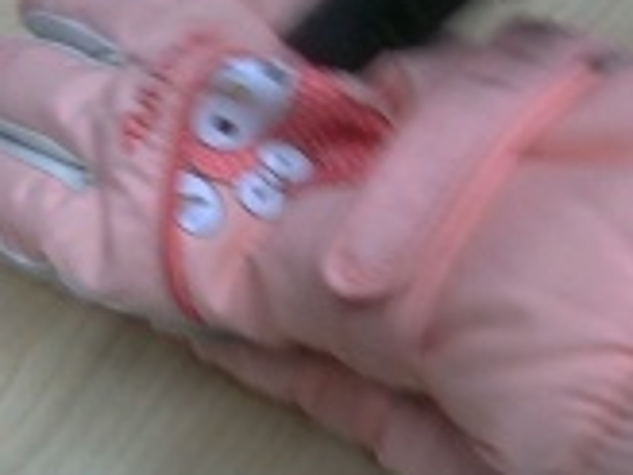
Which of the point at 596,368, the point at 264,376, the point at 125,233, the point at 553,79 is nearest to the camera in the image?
the point at 596,368

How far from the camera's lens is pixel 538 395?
134mm

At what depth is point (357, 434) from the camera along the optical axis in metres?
0.200

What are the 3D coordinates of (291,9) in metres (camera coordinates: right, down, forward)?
(-0.006, -0.049, 0.182)

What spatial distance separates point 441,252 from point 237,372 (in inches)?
3.28

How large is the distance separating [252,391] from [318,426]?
0.020 meters

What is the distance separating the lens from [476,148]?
0.492 ft

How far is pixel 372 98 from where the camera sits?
0.172 m

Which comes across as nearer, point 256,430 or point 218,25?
point 218,25

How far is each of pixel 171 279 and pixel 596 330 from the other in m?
0.085

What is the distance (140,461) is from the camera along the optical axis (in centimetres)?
20.6

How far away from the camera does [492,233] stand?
0.143 m

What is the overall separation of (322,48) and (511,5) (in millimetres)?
164

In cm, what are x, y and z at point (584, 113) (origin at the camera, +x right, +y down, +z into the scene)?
(4.6, -2.1, 14.7)

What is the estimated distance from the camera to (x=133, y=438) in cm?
20.9

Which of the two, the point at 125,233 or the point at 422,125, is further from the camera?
the point at 125,233

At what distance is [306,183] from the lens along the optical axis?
172 mm

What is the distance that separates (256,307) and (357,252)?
0.031 m

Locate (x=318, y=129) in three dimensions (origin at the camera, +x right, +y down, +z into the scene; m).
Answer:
(0.000, -0.022, 0.171)

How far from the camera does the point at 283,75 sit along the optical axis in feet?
0.563

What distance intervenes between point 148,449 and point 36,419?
0.031 metres

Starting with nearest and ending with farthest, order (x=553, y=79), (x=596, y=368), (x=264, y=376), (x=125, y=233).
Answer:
(x=596, y=368) < (x=553, y=79) < (x=125, y=233) < (x=264, y=376)

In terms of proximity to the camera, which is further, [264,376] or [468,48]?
[264,376]
